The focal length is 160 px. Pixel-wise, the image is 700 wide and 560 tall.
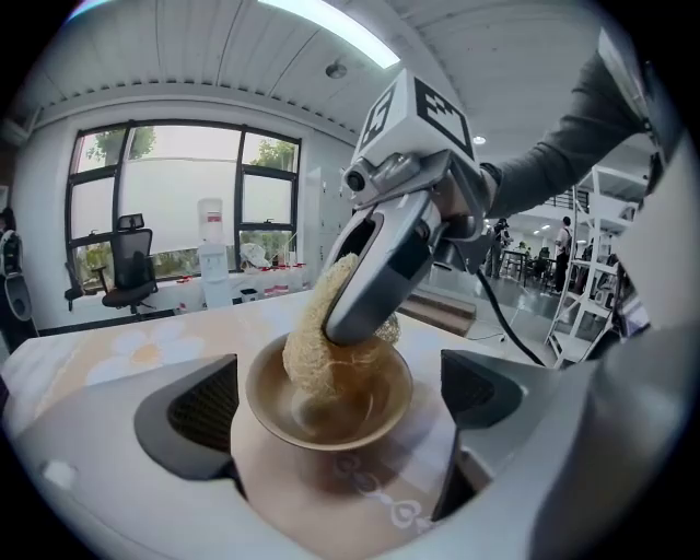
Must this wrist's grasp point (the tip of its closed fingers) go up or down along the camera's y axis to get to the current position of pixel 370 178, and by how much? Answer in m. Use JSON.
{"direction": "up", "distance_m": 0.140}

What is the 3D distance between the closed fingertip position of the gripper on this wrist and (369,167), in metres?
0.152

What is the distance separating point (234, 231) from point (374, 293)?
2.587m

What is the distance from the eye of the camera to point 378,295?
0.345ft

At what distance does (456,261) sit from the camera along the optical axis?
0.433ft

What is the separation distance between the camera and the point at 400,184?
0.116 meters

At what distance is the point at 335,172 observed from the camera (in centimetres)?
208.0

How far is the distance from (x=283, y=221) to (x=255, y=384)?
277.2 cm

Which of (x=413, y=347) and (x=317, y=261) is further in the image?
(x=317, y=261)

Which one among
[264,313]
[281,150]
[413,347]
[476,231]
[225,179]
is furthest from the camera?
[281,150]

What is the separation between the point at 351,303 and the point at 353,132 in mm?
3572

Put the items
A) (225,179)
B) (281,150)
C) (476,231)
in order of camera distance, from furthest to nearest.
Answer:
1. (281,150)
2. (225,179)
3. (476,231)

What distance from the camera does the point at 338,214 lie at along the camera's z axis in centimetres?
228.7

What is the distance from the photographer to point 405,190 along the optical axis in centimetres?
11.1

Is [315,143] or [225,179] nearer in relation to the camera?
[225,179]

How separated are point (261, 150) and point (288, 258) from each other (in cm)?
176.4

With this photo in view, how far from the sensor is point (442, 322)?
173.1cm

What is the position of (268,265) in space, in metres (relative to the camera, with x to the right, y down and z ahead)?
(-1.143, -0.171, 2.317)

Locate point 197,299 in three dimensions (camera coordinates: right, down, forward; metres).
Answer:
(-1.628, 0.247, 1.447)

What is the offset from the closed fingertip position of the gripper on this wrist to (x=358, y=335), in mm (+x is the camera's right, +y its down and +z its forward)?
(1, -14, -2)

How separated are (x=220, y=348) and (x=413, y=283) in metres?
0.243

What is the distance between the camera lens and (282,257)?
2460 millimetres

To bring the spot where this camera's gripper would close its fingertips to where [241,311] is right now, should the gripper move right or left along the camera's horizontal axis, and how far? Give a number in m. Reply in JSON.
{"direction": "left", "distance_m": 0.209}

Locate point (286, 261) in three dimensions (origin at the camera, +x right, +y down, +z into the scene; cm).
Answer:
(-91.8, -22.9, 245.6)

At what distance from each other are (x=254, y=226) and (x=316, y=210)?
0.985m

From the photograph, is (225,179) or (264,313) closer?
(264,313)

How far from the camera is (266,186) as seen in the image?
2.193 m
